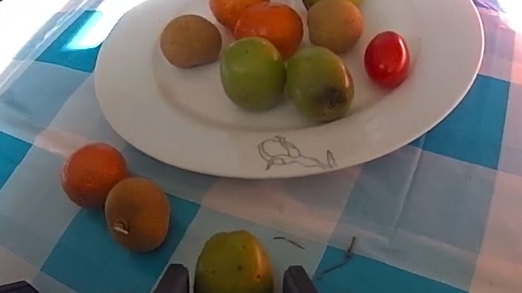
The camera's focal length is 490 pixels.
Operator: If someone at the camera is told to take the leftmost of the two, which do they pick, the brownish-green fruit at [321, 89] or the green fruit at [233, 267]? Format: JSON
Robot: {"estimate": "the green fruit"}
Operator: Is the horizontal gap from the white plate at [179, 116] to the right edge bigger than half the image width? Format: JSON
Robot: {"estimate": "yes"}
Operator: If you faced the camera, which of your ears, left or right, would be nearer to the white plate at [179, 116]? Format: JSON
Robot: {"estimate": "right"}
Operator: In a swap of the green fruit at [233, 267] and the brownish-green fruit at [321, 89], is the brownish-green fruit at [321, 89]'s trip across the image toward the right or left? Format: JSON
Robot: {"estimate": "left"}
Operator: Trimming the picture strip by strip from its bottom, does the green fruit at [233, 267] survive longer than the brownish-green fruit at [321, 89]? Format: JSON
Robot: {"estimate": "no"}
